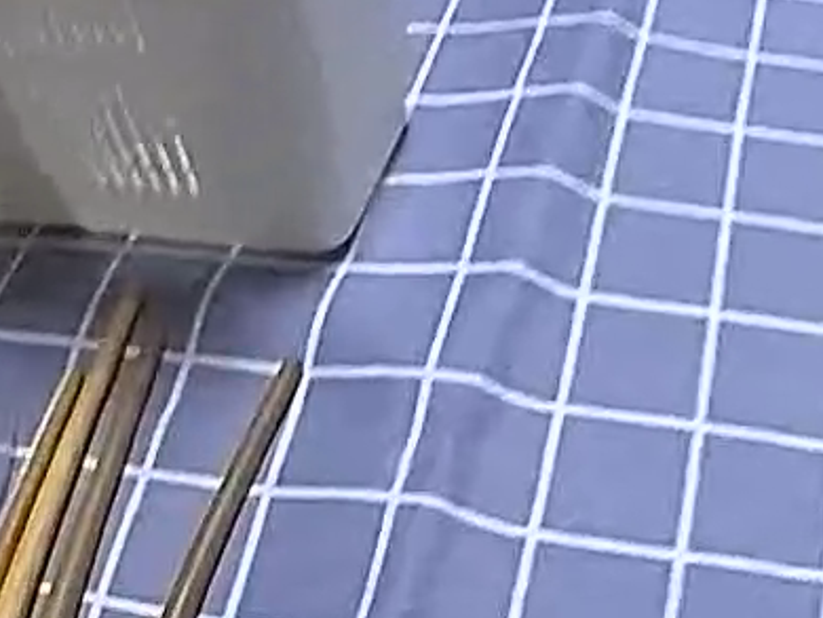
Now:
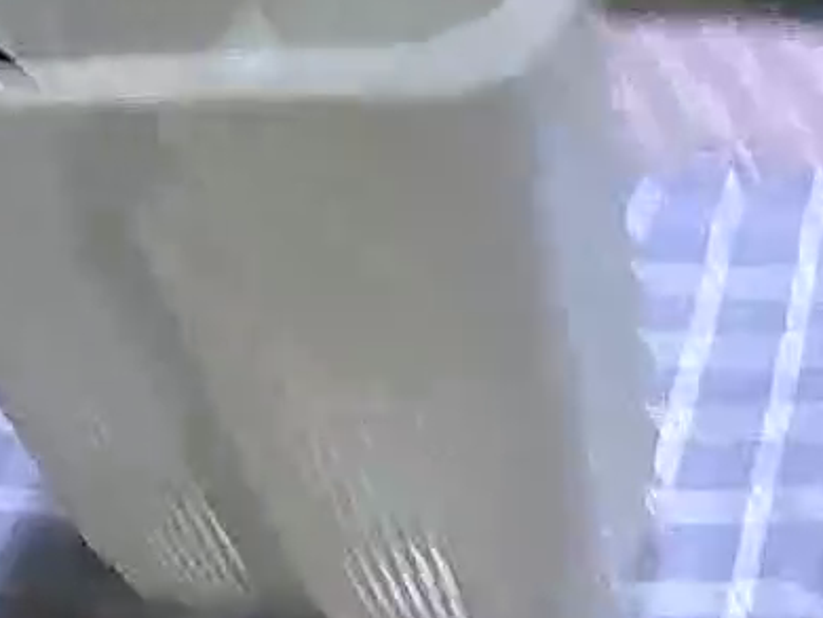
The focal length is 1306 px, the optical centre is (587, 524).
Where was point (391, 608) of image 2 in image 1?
[124, 179]
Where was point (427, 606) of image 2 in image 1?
[157, 171]
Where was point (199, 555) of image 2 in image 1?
out of view
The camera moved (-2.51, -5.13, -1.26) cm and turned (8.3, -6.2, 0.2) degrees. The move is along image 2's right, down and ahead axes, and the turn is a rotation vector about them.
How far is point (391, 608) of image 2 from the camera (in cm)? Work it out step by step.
Match in image 1: (124, 179)
Lens distortion: too large to triangulate
Estimated depth: about 28.6 cm
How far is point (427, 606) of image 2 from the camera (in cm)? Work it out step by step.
Match in image 1: (157, 171)
Lens distortion: too large to triangulate
Estimated depth: about 27.9 cm
